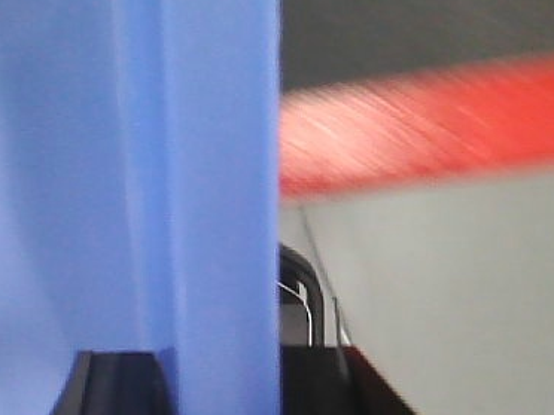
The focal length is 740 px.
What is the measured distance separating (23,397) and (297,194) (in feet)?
0.291

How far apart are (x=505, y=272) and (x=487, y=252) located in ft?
0.119

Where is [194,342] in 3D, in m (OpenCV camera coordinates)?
(-0.010, 0.017, 0.093)

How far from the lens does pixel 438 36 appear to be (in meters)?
0.222

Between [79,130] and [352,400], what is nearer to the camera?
[352,400]

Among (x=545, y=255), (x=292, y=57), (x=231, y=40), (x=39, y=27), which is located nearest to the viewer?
(x=231, y=40)

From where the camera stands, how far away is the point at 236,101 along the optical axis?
0.085 m

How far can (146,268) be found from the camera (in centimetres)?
15.5

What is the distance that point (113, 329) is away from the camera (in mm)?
151

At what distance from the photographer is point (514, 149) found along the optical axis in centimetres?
21.7

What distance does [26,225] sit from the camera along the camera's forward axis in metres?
0.134

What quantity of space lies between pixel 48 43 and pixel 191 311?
63 mm

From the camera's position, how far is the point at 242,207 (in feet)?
0.292

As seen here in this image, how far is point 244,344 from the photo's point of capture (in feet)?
0.303

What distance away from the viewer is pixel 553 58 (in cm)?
21.6

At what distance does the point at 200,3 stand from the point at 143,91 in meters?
0.063

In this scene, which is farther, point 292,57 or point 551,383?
point 551,383

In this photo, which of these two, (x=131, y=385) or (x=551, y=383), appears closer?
(x=131, y=385)

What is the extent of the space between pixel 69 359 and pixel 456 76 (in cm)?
12.9

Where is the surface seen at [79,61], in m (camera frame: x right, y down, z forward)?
(-0.036, -0.027, 0.132)

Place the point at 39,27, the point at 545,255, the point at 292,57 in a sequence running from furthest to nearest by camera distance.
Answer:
the point at 545,255
the point at 292,57
the point at 39,27

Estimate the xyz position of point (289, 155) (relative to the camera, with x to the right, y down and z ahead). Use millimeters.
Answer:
(3, -14, 198)

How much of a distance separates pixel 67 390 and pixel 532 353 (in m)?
0.900
